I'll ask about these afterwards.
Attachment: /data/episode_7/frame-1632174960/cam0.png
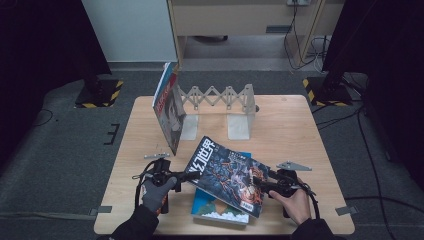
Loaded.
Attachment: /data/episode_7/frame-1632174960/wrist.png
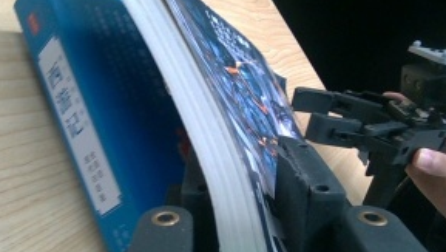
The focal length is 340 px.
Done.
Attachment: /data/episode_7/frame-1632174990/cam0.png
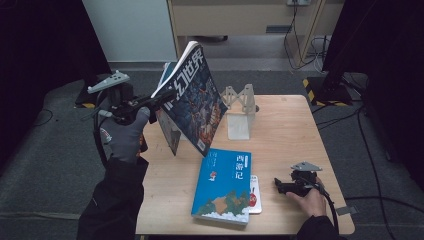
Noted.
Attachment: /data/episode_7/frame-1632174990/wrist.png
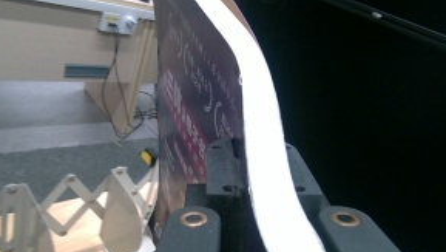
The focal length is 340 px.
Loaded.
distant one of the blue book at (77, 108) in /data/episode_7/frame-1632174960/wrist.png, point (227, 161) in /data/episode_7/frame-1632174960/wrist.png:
the blue book at (77, 108) in /data/episode_7/frame-1632174960/wrist.png
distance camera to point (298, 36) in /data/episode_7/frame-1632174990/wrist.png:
1490 millimetres
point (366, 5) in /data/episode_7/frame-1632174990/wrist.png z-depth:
1232 millimetres
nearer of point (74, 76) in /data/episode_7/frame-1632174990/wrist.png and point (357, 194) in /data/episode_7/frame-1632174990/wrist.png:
point (357, 194) in /data/episode_7/frame-1632174990/wrist.png
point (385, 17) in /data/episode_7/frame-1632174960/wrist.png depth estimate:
1085 millimetres
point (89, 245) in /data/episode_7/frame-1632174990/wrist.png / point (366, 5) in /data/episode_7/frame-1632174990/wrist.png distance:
1191 millimetres
